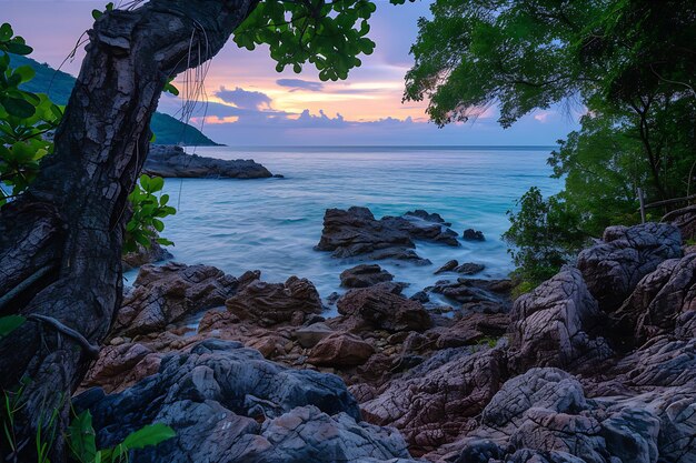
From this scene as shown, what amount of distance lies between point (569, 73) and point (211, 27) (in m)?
14.4

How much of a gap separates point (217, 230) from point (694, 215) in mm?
21928

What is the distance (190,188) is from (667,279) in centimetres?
4679

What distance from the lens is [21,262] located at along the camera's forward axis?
5.56 feet

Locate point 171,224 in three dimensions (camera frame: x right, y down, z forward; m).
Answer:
(-10.93, -0.41, 27.92)

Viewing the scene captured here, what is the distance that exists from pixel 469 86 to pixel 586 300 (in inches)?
407

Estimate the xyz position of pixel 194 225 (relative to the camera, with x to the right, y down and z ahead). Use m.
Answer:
(-9.30, -0.34, 27.19)

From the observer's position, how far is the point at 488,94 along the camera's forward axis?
576 inches

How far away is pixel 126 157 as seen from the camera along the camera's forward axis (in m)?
1.88

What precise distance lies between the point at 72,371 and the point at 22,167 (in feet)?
3.55

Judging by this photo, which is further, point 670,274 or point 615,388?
point 670,274

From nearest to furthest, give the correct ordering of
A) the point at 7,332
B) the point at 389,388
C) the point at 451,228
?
the point at 7,332
the point at 389,388
the point at 451,228

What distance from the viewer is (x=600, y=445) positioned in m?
2.29

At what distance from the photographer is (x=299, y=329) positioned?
8234 millimetres

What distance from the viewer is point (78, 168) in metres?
1.81

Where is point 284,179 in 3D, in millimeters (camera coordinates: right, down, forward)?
(-8096, -6617, 57031)

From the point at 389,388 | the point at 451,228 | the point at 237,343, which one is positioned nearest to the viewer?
the point at 237,343

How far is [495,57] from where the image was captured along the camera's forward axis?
527 inches

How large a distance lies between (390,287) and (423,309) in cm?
280

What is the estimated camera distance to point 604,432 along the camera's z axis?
2361mm

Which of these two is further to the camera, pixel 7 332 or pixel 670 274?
pixel 670 274

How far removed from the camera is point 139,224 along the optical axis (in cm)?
244

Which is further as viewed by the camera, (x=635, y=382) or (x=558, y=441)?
(x=635, y=382)
